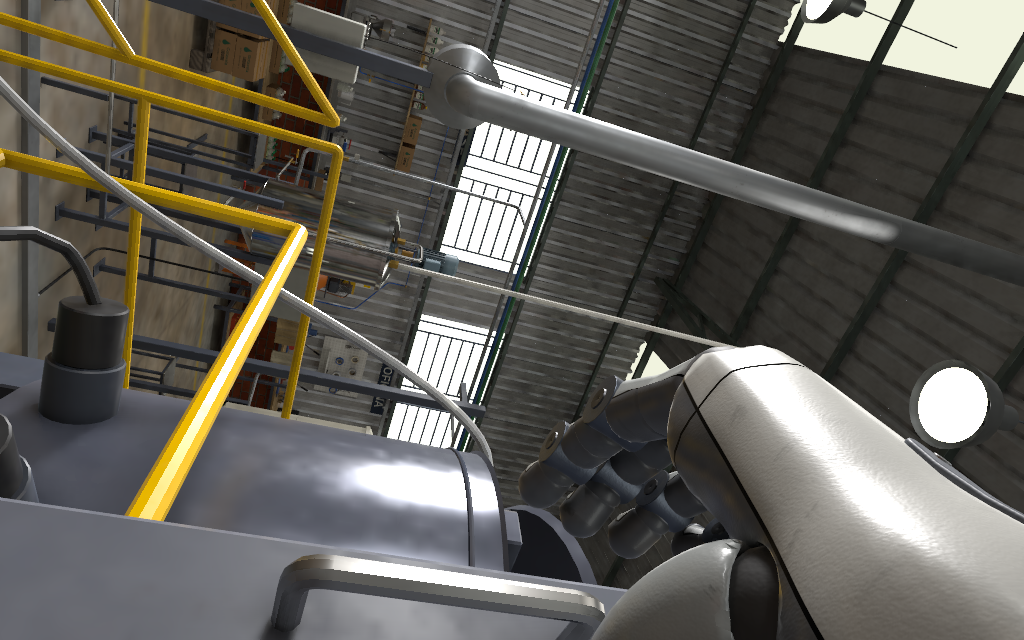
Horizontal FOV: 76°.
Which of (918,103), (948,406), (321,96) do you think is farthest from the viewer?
(918,103)

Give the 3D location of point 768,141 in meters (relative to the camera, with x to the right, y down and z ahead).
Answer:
(3.080, -2.143, 7.880)

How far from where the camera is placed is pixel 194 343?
24.094 ft

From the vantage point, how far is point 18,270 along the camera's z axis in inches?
129.31

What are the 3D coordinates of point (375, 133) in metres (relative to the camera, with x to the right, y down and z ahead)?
(-1.647, -2.251, 7.921)

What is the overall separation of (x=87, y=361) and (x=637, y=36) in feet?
26.25

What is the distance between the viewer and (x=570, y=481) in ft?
0.65

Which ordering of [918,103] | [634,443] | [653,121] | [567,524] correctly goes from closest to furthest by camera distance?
[634,443]
[567,524]
[918,103]
[653,121]

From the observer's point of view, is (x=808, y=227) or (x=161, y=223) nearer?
(x=161, y=223)

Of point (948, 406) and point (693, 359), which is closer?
point (693, 359)

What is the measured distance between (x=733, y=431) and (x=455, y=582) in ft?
0.56

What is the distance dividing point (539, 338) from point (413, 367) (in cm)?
187.5

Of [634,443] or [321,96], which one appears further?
[321,96]

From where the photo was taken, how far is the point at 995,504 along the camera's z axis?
0.08 metres

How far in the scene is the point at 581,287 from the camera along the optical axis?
30.011 ft

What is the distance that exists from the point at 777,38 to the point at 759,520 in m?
9.12

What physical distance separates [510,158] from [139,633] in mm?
8327

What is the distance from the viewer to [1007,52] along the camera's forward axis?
545.7 cm

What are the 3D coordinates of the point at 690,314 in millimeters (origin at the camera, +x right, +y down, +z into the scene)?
(2382, -73, 8758)

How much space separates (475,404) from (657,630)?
4.29 meters

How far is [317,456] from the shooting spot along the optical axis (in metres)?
0.86

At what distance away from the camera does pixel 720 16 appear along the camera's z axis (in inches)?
305.05

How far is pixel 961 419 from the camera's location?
11.130ft
